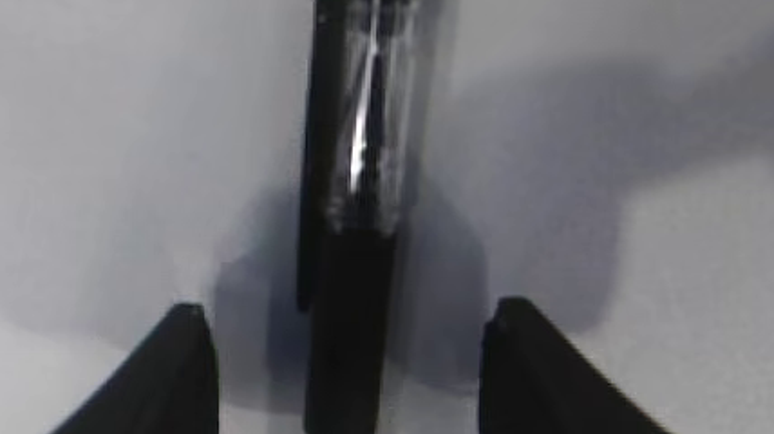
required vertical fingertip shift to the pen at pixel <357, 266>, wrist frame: 1 cm up
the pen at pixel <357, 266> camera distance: 11 cm
